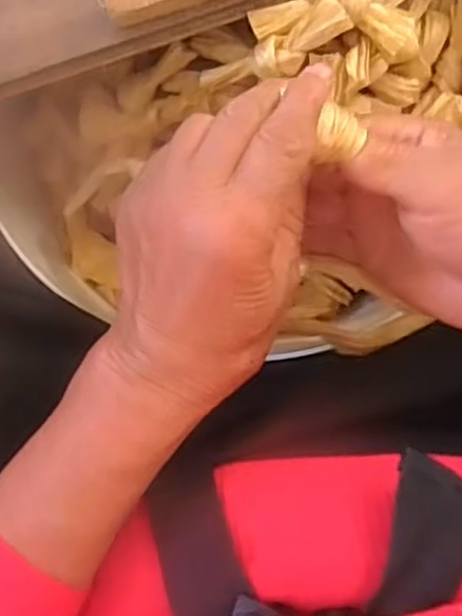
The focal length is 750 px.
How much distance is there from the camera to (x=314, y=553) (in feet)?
0.969

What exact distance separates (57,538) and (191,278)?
0.113 m

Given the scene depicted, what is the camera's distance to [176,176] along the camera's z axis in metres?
0.291

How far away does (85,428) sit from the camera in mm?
303

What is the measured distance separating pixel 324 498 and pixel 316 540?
1.9 centimetres

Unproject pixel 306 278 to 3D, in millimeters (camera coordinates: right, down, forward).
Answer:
(42, -18, 434)

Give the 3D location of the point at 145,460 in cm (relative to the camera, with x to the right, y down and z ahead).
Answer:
(-3.5, 5.9, 30.4)

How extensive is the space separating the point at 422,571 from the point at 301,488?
2.13 inches

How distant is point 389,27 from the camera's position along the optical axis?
36.1 centimetres

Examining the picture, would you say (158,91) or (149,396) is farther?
(158,91)

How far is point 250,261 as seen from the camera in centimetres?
27.9

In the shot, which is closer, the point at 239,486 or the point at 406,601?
the point at 406,601

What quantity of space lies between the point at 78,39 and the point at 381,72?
159mm

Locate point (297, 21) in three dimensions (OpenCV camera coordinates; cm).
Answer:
(3.3, -14.0, 35.8)

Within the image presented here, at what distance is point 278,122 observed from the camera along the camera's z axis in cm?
28.2

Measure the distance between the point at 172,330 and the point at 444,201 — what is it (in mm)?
114

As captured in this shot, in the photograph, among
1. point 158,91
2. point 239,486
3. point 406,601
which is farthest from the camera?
point 158,91

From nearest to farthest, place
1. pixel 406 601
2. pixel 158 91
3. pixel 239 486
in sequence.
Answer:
1. pixel 406 601
2. pixel 239 486
3. pixel 158 91

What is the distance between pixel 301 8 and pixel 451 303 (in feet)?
0.525

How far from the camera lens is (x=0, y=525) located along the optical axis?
0.299 m

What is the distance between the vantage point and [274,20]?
0.363 m

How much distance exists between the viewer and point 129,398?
0.299 meters
